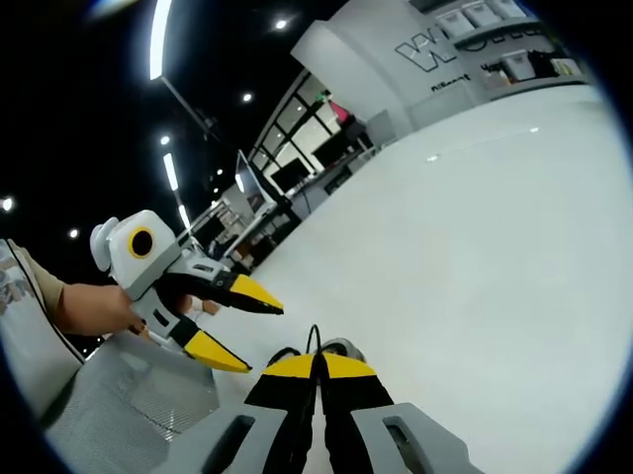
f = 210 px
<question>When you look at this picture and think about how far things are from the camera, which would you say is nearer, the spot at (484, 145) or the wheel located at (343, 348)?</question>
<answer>the wheel located at (343, 348)</answer>
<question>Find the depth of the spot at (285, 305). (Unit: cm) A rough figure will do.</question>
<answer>30 centimetres</answer>
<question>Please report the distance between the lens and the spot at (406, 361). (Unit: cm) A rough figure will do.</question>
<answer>12 centimetres</answer>
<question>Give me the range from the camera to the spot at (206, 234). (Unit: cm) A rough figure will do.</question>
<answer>312 centimetres</answer>
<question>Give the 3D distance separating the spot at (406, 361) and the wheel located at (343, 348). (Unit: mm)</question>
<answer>46 millimetres</answer>
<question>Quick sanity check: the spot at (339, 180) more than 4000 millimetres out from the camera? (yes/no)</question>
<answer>no</answer>
